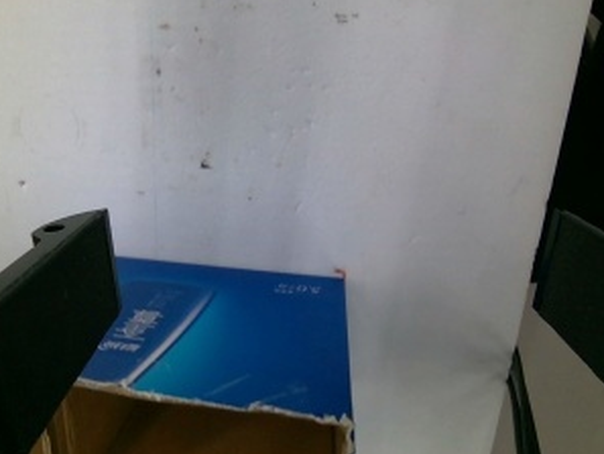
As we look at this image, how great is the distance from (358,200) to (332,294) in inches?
2.91

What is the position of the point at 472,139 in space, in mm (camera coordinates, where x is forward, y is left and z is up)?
(323, -124, 64)

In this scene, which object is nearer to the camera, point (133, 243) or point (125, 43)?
point (125, 43)

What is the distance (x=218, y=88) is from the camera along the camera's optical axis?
0.324 meters

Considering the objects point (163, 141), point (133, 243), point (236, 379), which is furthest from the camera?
point (133, 243)

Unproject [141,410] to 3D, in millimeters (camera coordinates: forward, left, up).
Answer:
(323, 119, -135)

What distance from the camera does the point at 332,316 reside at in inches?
11.50

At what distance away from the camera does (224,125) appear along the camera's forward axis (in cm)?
33.1

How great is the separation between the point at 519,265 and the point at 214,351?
0.801ft

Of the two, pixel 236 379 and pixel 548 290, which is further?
pixel 236 379

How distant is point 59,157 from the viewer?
13.59 inches

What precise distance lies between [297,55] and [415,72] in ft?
0.277

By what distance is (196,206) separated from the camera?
35.0 cm

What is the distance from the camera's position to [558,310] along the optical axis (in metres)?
0.095

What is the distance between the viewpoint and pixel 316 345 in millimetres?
257

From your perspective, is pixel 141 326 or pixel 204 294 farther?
pixel 204 294

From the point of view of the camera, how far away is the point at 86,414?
0.258 meters

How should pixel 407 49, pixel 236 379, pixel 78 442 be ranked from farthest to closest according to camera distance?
pixel 407 49 > pixel 78 442 > pixel 236 379

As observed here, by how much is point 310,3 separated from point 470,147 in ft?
0.506

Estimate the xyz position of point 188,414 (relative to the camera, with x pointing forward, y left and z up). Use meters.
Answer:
(0.326, 0.085, -0.139)

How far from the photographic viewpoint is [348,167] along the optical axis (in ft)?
1.096

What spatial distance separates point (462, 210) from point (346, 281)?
10.5 cm

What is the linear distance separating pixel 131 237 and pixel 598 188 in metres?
0.408
